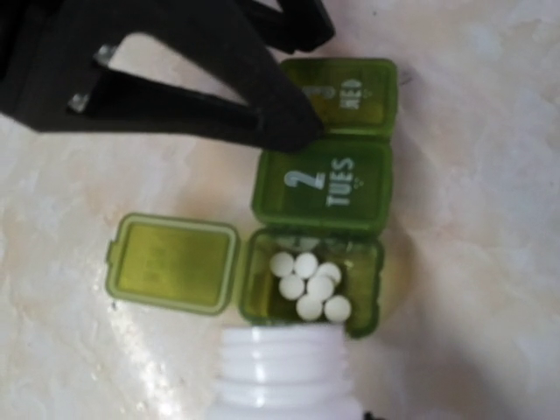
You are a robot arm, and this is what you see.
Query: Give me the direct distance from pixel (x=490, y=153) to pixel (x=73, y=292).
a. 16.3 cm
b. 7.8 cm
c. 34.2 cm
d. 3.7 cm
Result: a.
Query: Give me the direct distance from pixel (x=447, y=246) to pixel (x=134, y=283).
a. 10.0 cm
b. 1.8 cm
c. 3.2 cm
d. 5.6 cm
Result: a.
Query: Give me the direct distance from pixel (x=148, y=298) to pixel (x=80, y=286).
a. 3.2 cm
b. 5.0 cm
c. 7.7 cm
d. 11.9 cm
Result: b.
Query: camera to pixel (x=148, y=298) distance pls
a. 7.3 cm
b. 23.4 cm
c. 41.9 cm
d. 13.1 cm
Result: d.
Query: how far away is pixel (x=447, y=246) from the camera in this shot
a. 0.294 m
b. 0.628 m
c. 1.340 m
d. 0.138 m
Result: d.
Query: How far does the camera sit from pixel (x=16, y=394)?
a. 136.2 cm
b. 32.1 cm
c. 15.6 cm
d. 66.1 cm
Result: c.
